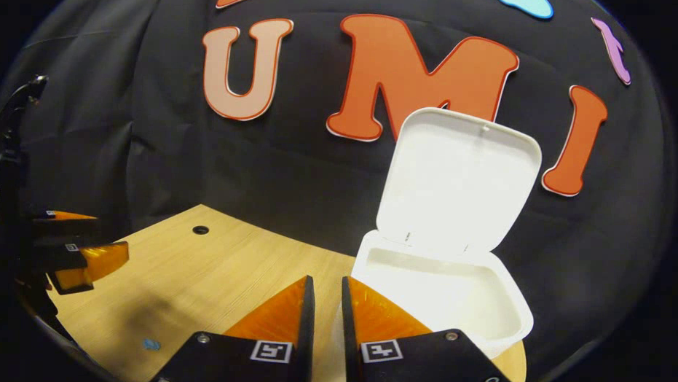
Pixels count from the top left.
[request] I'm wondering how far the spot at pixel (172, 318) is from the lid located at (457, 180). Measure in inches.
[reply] 21.2 inches.
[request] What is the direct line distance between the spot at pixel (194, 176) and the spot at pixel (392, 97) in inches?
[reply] 26.1 inches.
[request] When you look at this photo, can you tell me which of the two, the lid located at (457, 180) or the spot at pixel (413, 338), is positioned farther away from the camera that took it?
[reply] The lid located at (457, 180).
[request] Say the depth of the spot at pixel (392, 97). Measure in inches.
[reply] 15.0 inches.
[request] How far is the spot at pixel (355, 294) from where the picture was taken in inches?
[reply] 4.7 inches.
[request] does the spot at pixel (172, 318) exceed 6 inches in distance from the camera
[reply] Yes.
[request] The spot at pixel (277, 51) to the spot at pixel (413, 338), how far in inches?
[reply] 21.1 inches.
